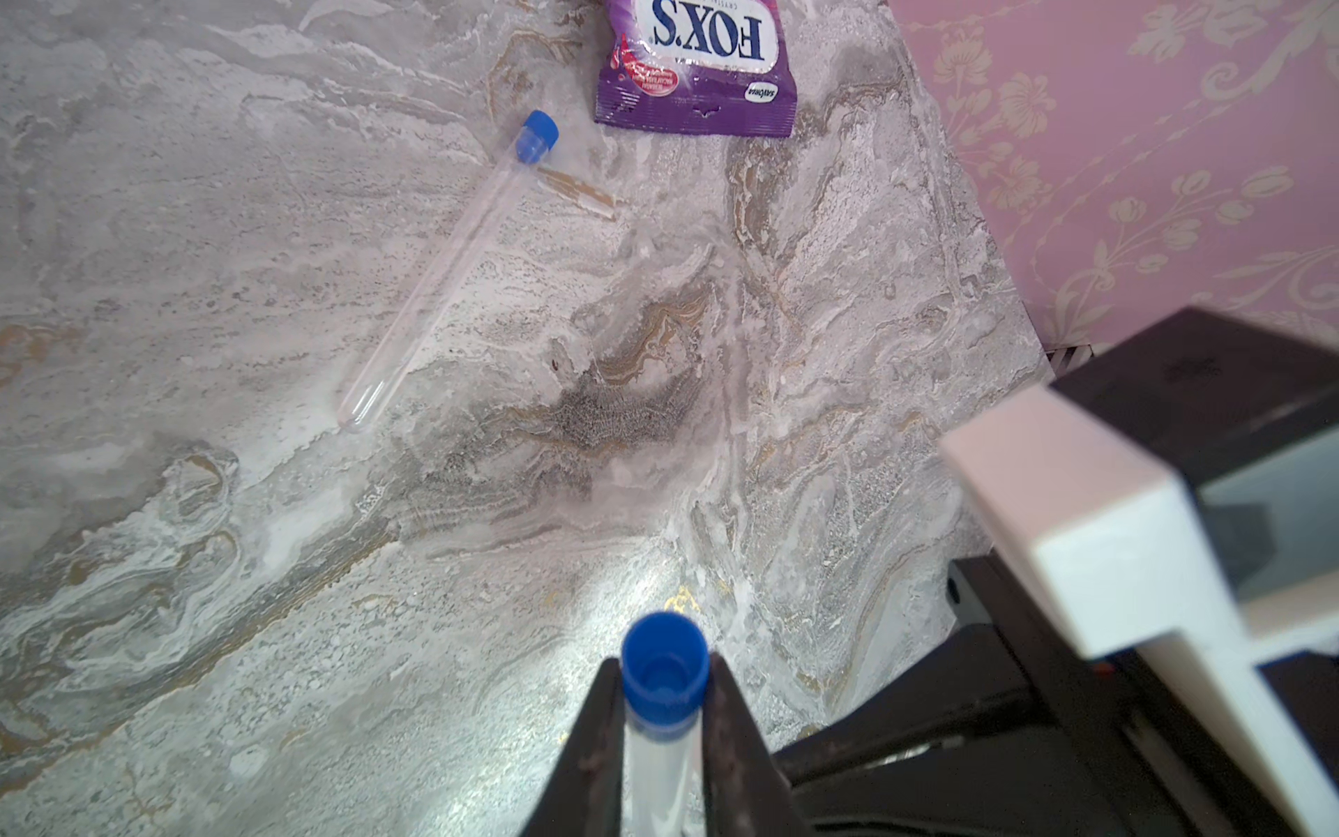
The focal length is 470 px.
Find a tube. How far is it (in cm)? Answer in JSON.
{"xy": [369, 396], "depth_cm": 19.8}
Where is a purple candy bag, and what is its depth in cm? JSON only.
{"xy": [694, 74], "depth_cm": 25.3}
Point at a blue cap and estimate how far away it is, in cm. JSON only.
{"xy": [537, 141], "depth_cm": 22.4}
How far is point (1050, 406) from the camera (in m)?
0.082
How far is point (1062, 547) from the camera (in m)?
0.068
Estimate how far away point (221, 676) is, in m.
0.173
